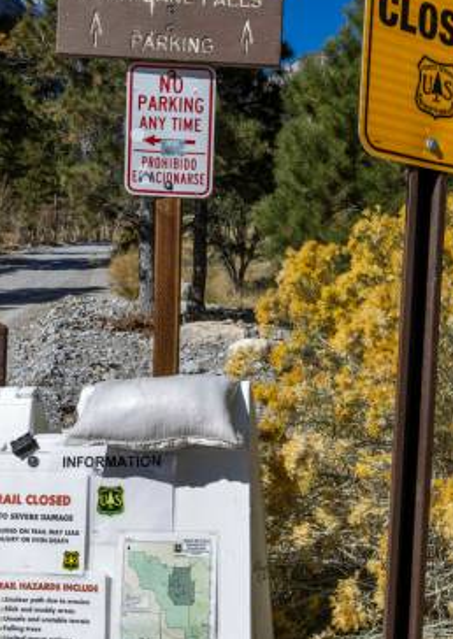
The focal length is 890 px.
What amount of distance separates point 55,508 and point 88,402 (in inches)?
10.0

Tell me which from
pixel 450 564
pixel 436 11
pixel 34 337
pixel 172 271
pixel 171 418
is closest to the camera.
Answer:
pixel 436 11

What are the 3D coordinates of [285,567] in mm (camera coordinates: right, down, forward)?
(167, 700, 2539)

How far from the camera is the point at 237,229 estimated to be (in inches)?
756

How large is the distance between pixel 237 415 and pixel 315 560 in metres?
0.63

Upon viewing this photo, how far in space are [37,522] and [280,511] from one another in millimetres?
721

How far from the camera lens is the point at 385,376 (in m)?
2.31

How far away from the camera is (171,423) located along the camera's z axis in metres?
1.93

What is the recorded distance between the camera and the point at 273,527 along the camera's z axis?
2556 mm

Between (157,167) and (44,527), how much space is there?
1.14 meters

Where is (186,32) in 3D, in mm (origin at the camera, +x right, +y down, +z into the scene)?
(-118, -857, 2649)

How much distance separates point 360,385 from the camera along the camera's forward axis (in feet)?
7.83

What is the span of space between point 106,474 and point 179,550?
237 mm

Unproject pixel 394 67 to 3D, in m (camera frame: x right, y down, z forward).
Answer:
(0.28, -0.42, 1.47)

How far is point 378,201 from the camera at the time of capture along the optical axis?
409 inches

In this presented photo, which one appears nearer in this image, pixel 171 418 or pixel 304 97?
pixel 171 418

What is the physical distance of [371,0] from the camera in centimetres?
145

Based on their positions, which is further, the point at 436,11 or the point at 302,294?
the point at 302,294

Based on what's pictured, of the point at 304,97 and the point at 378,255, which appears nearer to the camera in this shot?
the point at 378,255

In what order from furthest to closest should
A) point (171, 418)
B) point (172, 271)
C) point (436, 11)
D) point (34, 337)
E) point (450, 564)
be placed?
1. point (34, 337)
2. point (172, 271)
3. point (450, 564)
4. point (171, 418)
5. point (436, 11)

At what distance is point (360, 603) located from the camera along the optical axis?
7.30 feet

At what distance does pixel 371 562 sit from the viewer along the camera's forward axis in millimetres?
2097

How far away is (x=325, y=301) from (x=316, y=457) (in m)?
0.54
